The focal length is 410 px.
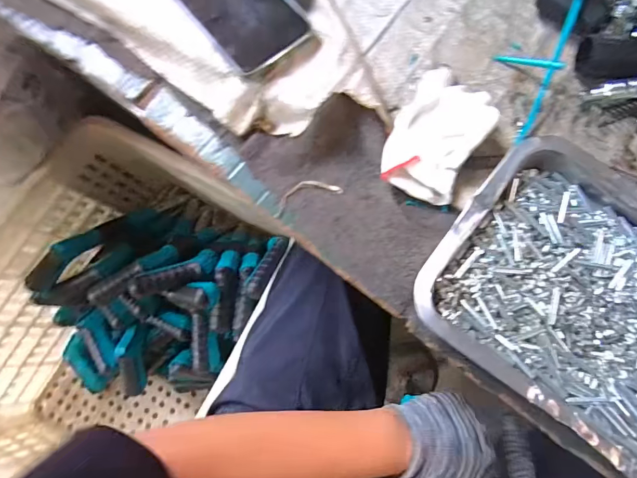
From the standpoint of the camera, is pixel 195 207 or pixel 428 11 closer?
pixel 428 11

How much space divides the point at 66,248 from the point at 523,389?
0.751 m

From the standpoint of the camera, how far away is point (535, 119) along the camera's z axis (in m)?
0.336

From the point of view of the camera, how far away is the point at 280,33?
1.135 feet

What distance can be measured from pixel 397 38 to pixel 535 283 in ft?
0.854

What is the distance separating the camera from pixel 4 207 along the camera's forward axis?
765 millimetres

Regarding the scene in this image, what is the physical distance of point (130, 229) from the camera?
84.7 cm

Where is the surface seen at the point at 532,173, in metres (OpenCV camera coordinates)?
(0.179, -0.055, 0.320)

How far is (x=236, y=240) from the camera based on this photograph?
2.729ft

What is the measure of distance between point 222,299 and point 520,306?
48.0cm

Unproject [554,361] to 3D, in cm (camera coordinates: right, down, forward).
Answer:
(18.2, 9.4, 29.0)

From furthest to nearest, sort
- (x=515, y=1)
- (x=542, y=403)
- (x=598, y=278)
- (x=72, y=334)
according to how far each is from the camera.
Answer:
(x=72, y=334) → (x=515, y=1) → (x=598, y=278) → (x=542, y=403)

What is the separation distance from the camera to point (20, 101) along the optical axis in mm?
621

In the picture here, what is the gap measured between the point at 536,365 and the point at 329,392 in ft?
0.757

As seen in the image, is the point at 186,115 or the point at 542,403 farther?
the point at 186,115

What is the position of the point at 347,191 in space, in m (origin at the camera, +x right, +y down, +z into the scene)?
(0.027, -0.041, 0.352)

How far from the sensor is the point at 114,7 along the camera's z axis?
39.2cm

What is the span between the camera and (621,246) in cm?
29.6

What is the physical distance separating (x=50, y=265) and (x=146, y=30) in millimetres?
521

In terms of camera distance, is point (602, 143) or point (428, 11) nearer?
point (602, 143)

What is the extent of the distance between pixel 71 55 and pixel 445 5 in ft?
1.182

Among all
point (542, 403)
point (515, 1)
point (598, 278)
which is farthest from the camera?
point (515, 1)

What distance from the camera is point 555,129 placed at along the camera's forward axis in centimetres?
34.0
